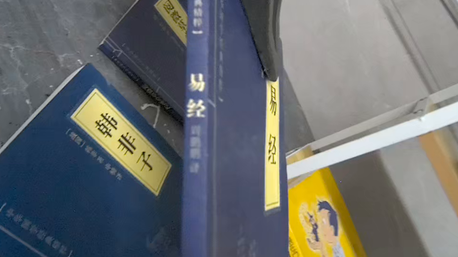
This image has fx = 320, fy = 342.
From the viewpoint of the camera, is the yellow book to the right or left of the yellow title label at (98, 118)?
right
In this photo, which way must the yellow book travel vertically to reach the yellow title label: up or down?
up
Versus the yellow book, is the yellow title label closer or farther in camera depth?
closer
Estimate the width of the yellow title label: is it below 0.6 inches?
no
